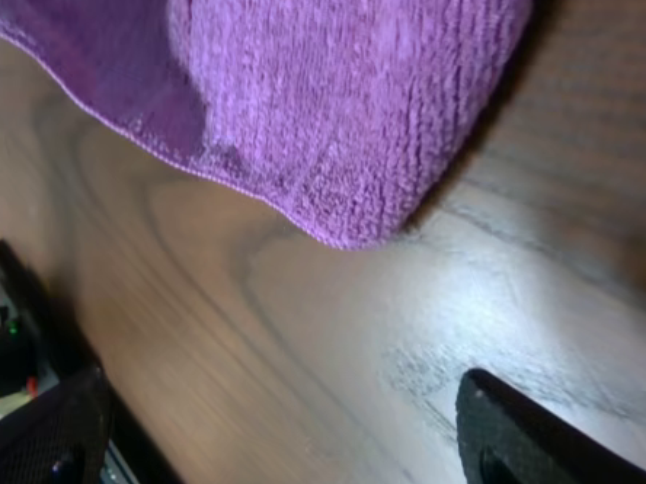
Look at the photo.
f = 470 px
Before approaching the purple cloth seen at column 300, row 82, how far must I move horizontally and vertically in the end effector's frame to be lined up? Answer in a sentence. The sideways and vertical offset from the gripper's axis to the purple cloth seen at column 300, row 82 is 8 mm to the right and 50 mm up.
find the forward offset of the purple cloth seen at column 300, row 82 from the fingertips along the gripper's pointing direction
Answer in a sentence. The approach depth from the fingertips to the purple cloth seen at column 300, row 82 is about 106 mm.
